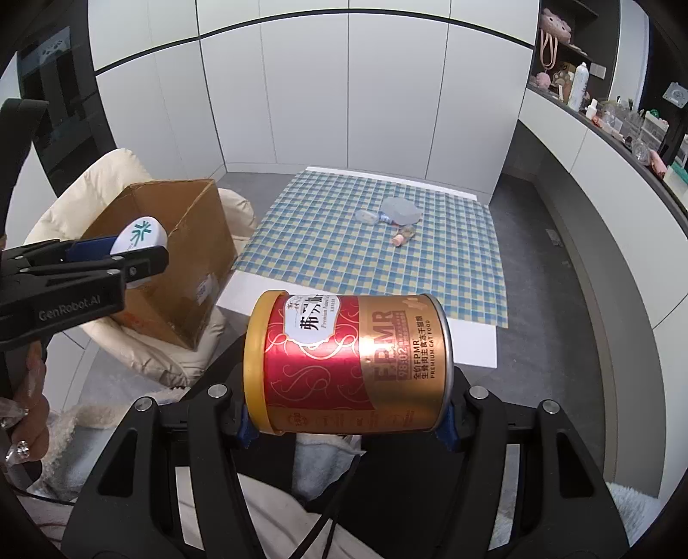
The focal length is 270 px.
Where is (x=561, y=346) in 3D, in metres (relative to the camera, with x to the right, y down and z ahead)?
(0.957, 0.329, 0.849)

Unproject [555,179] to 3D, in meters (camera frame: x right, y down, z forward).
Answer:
(1.515, -0.673, 1.381)

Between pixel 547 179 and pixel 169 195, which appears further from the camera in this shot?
pixel 547 179

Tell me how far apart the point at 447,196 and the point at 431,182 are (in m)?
0.831

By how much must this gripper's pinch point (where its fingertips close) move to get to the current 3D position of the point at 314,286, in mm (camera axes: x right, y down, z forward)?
(-60, -10, 381)

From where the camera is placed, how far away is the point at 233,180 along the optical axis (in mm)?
1606

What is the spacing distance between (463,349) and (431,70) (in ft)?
4.052

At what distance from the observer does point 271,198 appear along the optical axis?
1.449 m

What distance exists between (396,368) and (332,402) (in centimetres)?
2.1

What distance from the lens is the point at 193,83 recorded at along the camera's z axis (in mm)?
1056

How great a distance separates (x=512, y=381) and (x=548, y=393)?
194 millimetres

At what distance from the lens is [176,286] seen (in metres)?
0.386

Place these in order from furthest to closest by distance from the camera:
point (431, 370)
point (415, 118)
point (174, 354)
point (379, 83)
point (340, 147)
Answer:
point (340, 147), point (415, 118), point (379, 83), point (174, 354), point (431, 370)

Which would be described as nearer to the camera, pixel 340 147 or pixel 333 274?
pixel 333 274

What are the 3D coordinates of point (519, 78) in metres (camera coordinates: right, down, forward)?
(0.848, -0.946, 0.813)

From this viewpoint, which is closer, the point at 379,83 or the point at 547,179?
the point at 379,83

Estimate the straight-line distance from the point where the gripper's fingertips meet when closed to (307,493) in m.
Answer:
0.299

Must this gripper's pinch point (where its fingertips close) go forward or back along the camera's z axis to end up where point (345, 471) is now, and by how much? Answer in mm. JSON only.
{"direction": "forward", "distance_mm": 177}

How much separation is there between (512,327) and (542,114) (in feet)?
3.050

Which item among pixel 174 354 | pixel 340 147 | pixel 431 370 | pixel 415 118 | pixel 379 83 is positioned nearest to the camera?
pixel 431 370

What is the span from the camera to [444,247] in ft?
1.899

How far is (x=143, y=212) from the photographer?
0.542 metres

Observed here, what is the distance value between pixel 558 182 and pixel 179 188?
210.8 cm

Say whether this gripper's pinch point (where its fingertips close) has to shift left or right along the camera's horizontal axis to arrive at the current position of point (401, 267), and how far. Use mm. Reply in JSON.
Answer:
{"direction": "right", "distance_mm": 115}

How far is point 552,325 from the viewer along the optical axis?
3.015ft

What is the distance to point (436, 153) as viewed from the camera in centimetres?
129.7

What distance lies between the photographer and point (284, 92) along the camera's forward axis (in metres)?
1.188
